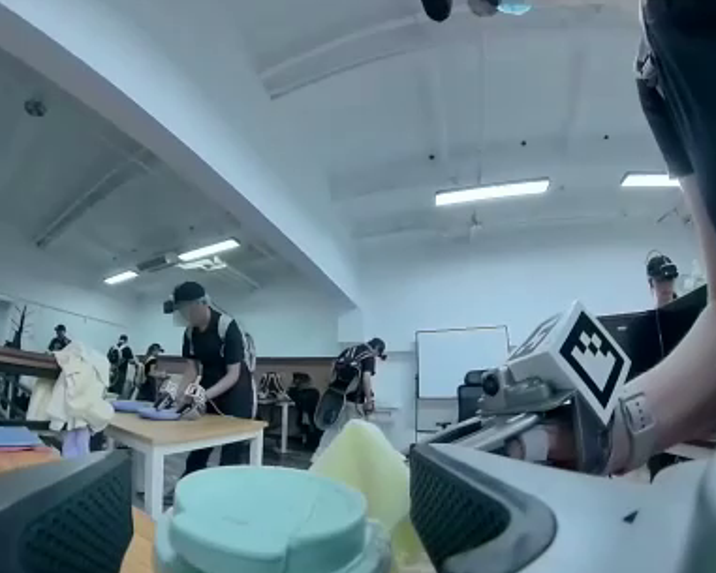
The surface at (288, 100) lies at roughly 243cm from the camera.
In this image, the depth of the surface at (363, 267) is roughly 455cm.
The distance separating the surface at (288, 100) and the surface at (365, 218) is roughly 211cm.
